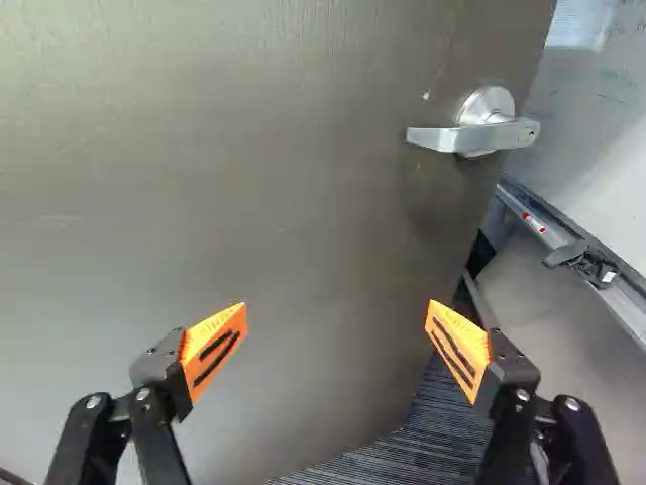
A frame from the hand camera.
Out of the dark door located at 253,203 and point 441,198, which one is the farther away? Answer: Out of the dark door located at 253,203 and point 441,198, the one further from the camera is point 441,198.
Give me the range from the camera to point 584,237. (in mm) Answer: Relative to the camera, point 584,237 sits at a depth of 651 mm.
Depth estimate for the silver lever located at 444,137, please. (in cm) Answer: The distance from the camera to the silver lever located at 444,137 is 25.4 cm.
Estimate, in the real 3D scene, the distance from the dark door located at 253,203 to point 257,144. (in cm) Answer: The distance of the dark door located at 253,203 from point 257,144 is about 6.3 cm.
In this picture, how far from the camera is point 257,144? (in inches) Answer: From the lens, point 257,144 is about 9.5 in away.
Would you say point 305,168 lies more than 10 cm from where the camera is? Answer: Yes
